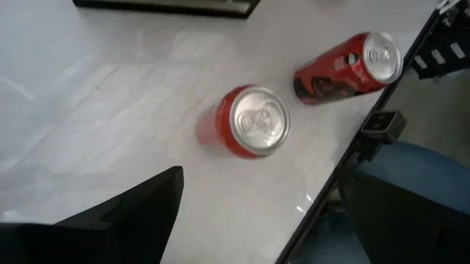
In this image, the depth of the red canned beverage at pixel (360, 66) is roughly 23 cm.
For the red canned beverage at pixel (360, 66), the width is 6 cm.
